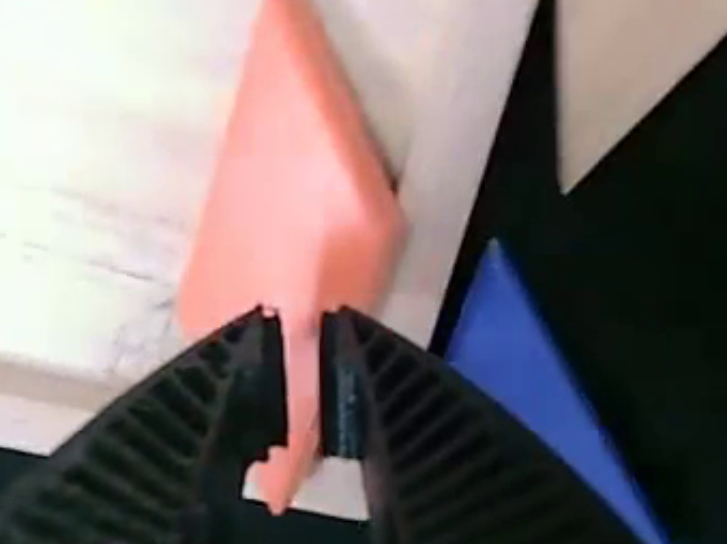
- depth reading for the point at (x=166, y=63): 5 inches
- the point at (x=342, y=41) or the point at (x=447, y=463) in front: The point at (x=447, y=463)
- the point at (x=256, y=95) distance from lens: 5 inches
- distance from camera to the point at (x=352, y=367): 5 inches
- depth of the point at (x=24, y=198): 6 inches
